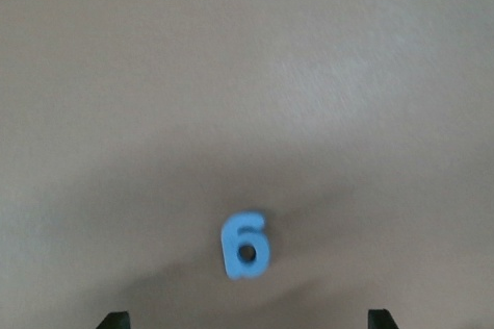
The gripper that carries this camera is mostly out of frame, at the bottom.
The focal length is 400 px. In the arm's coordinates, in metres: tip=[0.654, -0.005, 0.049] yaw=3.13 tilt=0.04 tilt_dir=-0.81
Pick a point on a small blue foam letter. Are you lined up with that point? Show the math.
Small blue foam letter: at (243, 229)
Going straight down, the gripper lands at: (257, 277)
Error right in the image ≈ -0.006 m
Error up in the image ≈ 0.027 m
Image right, in the arm's axes = (cos(yaw), sin(yaw)) = (cos(3.13), sin(3.13)) = (-1.000, 0.012)
Image up, in the arm's axes = (-sin(yaw), cos(yaw)) = (-0.012, -1.000)
Move = error right × image right + error up × image up = -0.006 × (-1.000, 0.012) + 0.027 × (-0.012, -1.000) = (0.006, -0.027) m
New position = tip + move = (0.654, -0.005) + (0.006, -0.027) = (0.660, -0.032) m
Length of the move = √(0.006² + (-0.027)²) = 0.028 m
Lined up (within 0.02 m)? 0.028 ≥ 0.02, so no
